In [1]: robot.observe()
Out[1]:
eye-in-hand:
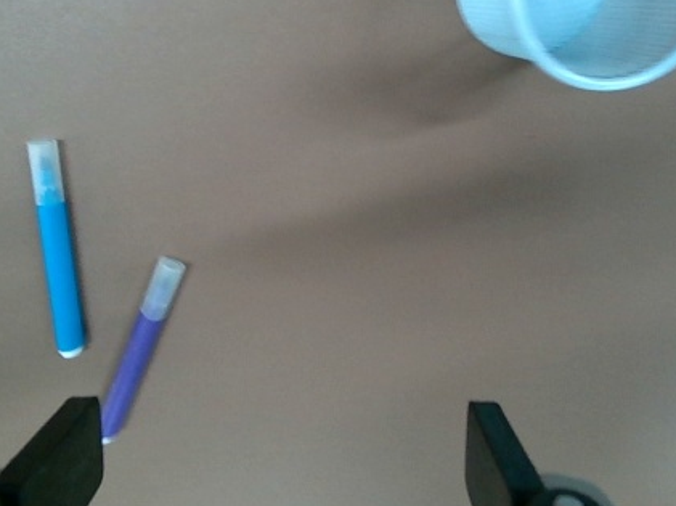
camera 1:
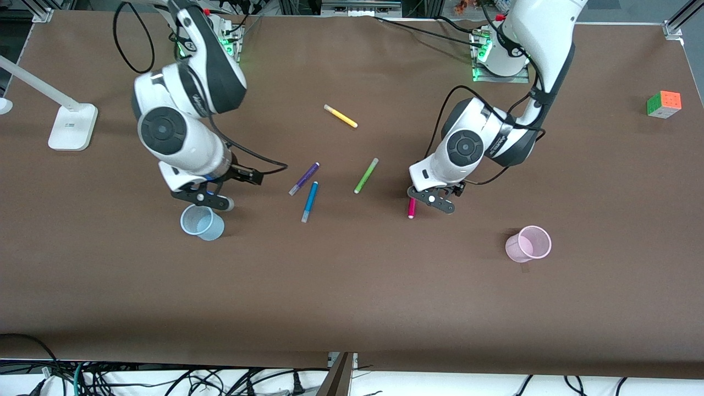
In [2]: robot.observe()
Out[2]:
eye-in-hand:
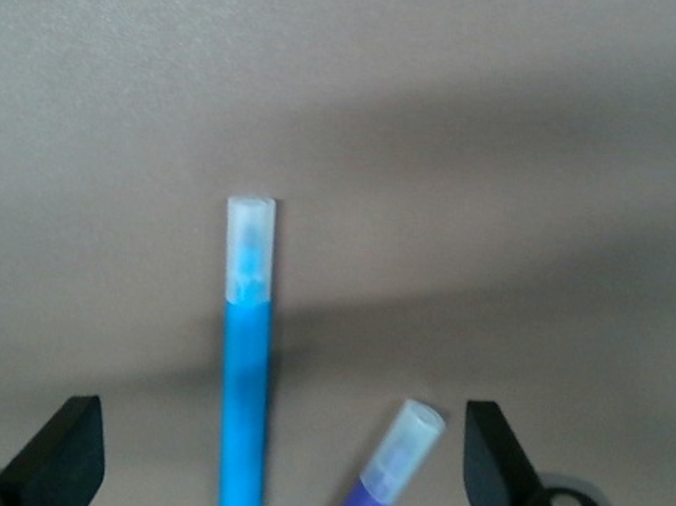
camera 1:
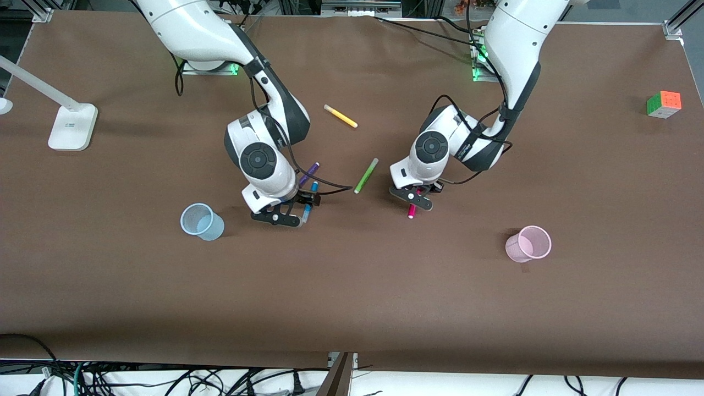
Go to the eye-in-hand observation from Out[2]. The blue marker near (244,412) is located 6.2 cm from the end effector's fingertips.
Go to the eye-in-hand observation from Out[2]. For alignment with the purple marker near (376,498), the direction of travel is right.
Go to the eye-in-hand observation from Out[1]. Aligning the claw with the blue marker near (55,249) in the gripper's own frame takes 14.6 cm left and 0.2 cm up.
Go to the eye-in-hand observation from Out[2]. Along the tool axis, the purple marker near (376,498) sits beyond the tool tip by 5.5 cm.
